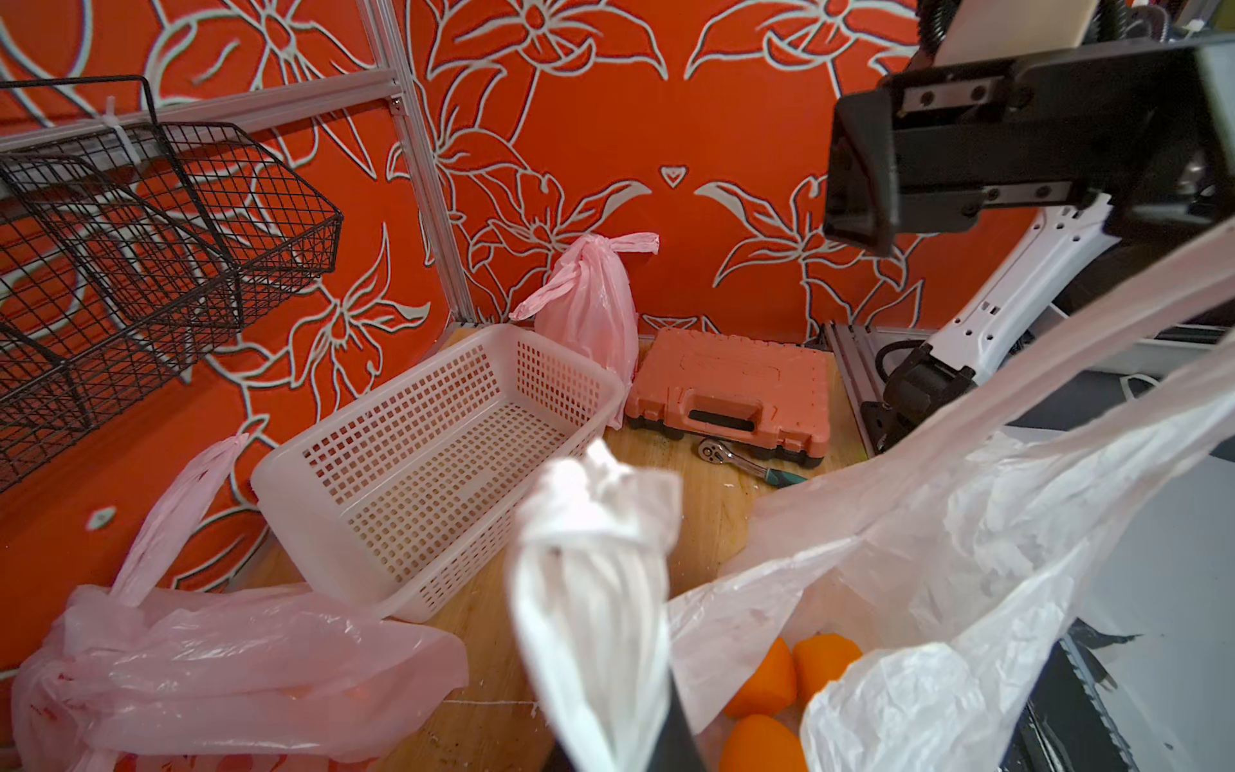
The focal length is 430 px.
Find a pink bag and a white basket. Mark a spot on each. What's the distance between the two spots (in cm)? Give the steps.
Pink bag: pixel (581, 307), depth: about 59.2 cm
White basket: pixel (392, 491), depth: about 54.9 cm
Difference in the image plane: about 32.6 cm
Depth difference = 59.2 - 54.9 = 4.3 cm
Straight-line distance = sqrt(difference in the image plane^2 + depth difference^2) = sqrt(32.6^2 + 4.3^2) = 32.9 cm
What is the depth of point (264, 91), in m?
0.484
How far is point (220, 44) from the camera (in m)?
0.447
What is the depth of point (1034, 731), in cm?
35.2
